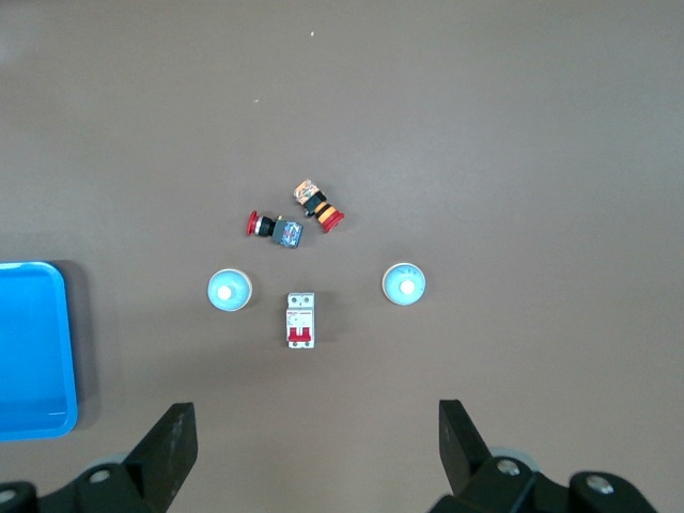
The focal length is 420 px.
[request] Along the viewing direction, how far away is pixel (346, 386), in centimetres? Leave out the unit.
[reply] 64.2
[request] Tell me the distance between the camera and pixel (464, 30). (in centimetres) Leave out the unit.
[reply] 60.6
[request] Range to pixel (534, 64), in centimetres? Leave out the unit.
[reply] 61.2
[request] For this image, determine the depth of pixel (253, 378). (in centimetres) Leave out the unit.
[reply] 63.8
[request] So is pixel (102, 252) further from the camera than 100 cm, would you say?
[reply] no
